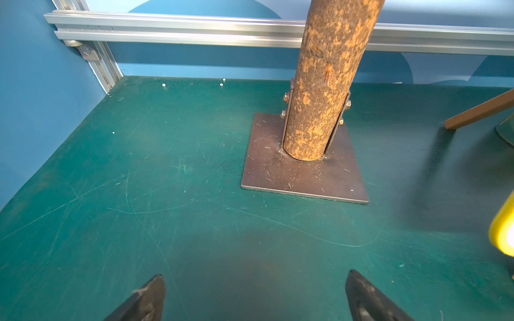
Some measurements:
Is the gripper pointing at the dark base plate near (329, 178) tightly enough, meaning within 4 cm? no
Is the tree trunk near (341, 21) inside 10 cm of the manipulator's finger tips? no
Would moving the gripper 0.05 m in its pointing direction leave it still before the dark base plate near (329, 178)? yes
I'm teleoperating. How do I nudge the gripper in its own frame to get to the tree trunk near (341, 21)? right 6.1 cm, then up 12.0 cm, then forward 9.2 cm
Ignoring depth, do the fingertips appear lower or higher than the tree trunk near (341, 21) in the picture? lower
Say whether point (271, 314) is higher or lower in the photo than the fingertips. lower
